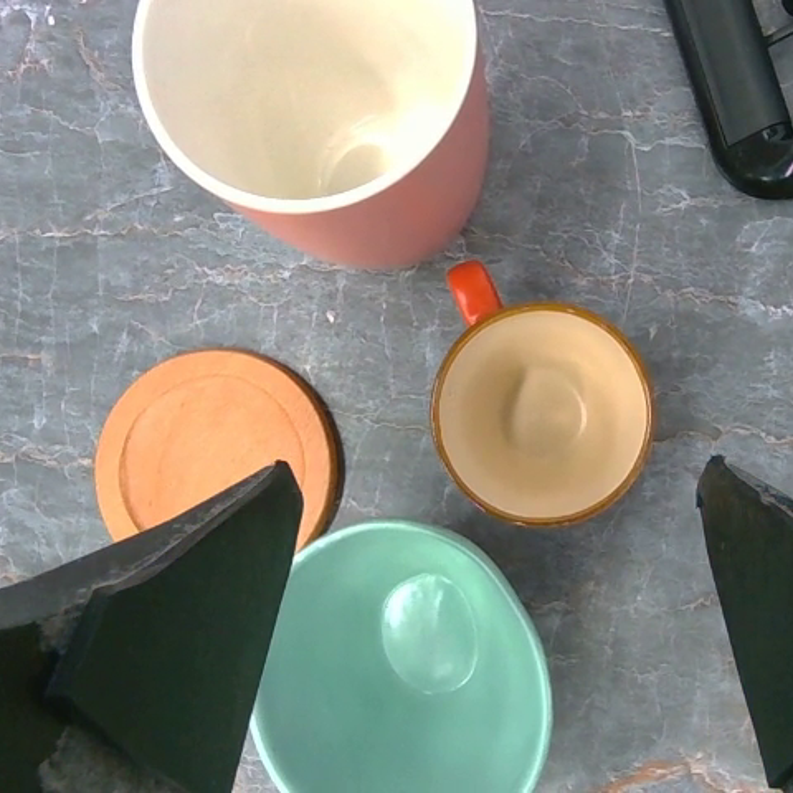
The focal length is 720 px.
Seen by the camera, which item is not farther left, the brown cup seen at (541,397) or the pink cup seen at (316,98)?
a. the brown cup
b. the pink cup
a

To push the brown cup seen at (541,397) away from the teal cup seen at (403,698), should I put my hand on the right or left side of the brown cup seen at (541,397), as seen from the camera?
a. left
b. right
a

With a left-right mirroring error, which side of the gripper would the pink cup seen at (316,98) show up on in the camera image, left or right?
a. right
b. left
a

